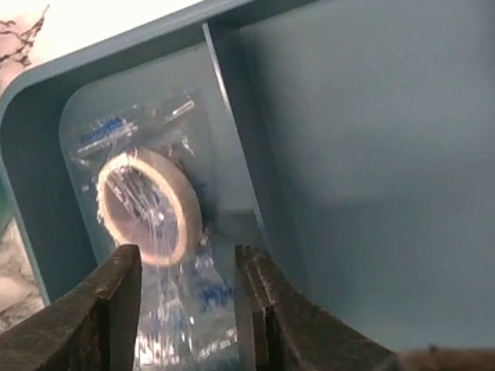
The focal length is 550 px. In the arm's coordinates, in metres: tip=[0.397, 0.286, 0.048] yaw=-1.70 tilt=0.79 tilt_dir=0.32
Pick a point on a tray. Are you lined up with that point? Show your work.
Tray: pixel (395, 85)
Going straight down, the gripper lands at: (224, 231)
Error right in the image ≈ 0.050 m
Error up in the image ≈ 0.046 m
Image right, in the arm's axes = (cos(yaw), sin(yaw)) = (cos(-1.70), sin(-1.70)) = (-0.129, -0.992)
Image up, in the arm's axes = (-sin(yaw), cos(yaw)) = (0.992, -0.129)
Move = error right × image right + error up × image up = 0.050 × (-0.129, -0.992) + 0.046 × (0.992, -0.129) = (0.039, -0.056) m
Target = tip + move = (0.397, 0.286) + (0.039, -0.056) = (0.436, 0.230) m
Length of the move = √(0.039² + (-0.056)²) = 0.068 m
Lined up (within 0.02 m)? 0.068 ≥ 0.02, so no
